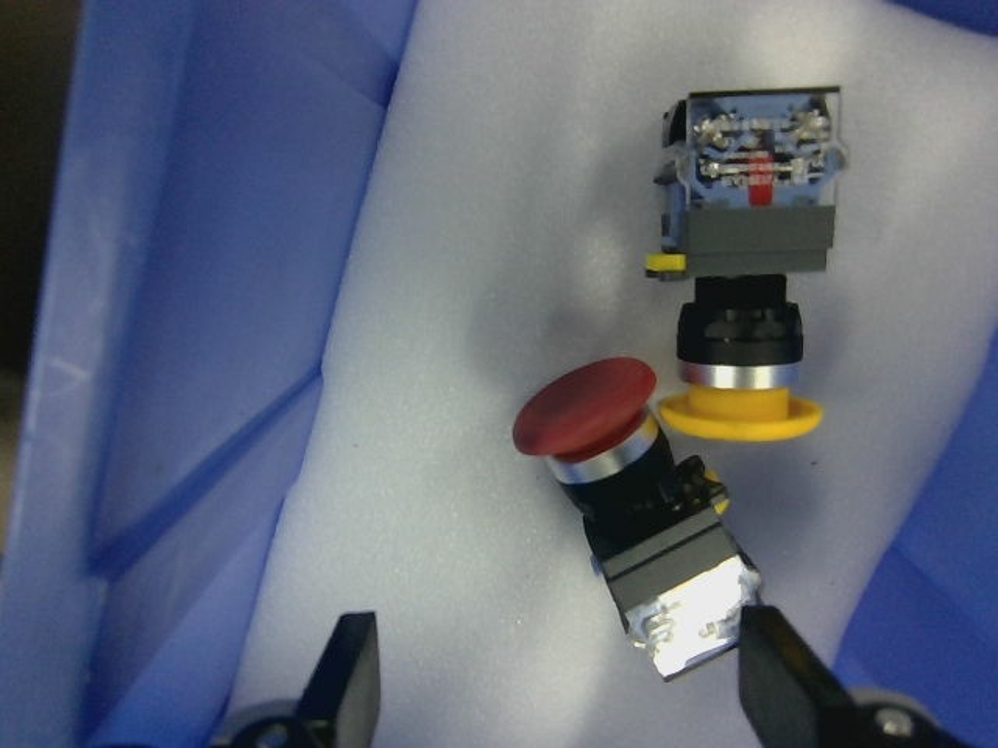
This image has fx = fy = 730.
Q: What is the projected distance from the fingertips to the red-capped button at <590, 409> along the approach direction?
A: 1.8cm forward.
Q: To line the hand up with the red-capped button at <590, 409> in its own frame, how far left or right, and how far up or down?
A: 0.9cm right, 4.8cm up.
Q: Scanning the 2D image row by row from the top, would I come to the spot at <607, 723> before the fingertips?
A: No.
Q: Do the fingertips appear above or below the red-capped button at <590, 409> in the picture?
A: Below.
